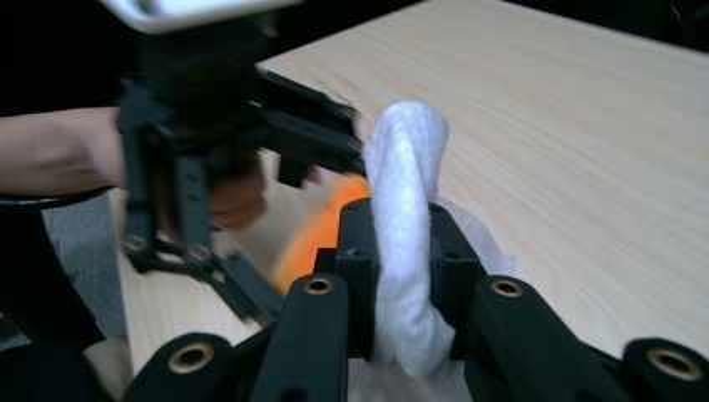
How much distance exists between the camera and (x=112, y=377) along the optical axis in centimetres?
30.3

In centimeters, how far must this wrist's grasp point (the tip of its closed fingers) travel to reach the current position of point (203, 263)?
7.0

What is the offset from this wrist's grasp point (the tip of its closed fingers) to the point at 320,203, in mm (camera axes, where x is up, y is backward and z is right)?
(4, -195, -37)

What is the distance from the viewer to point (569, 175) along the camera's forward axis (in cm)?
29.1

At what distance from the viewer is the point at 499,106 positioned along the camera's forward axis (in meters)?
0.370

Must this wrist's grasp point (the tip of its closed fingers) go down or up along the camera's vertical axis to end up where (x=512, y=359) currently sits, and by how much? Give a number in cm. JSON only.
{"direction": "down", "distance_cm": 1.6}

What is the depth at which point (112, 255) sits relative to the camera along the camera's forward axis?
46.65 inches

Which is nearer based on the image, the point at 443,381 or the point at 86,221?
the point at 443,381

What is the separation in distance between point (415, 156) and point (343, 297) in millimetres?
39

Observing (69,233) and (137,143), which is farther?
(69,233)

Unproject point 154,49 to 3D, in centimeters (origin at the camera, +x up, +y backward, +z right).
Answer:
(5.7, -13.6, -7.5)

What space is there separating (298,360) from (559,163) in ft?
1.025

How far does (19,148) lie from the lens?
0.227 meters

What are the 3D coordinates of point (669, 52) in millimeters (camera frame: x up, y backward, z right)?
(163, -398, 348)

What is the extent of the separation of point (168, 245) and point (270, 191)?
190mm

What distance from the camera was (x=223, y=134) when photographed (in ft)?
0.544

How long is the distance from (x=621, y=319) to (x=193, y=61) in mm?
258

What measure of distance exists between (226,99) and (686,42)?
5.854 feet

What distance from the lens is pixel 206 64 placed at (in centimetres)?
14.6

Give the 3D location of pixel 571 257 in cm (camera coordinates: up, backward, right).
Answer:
(-3.7, -24.0, 14.4)

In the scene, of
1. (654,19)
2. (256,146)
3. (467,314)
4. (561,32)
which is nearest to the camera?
(467,314)

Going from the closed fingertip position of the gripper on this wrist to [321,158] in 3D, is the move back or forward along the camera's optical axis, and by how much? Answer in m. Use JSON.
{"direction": "forward", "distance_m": 0.071}

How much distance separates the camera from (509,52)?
44.5 centimetres

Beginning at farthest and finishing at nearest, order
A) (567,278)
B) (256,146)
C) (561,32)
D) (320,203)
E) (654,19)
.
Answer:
(654,19), (561,32), (320,203), (567,278), (256,146)

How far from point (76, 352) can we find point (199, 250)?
0.946 ft

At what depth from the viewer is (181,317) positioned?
247mm

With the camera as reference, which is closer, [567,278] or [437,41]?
[567,278]
